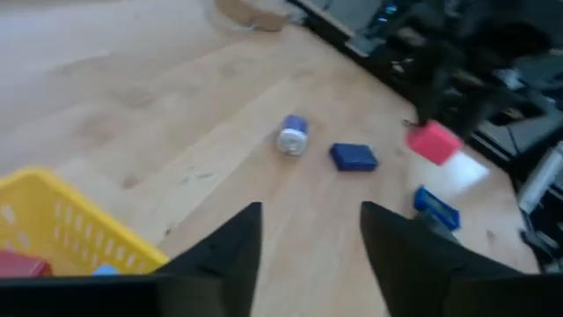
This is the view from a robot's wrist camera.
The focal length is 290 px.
the blue chunk camera distance: 35.3 cm
the blue chunk measured width: 3.6 cm
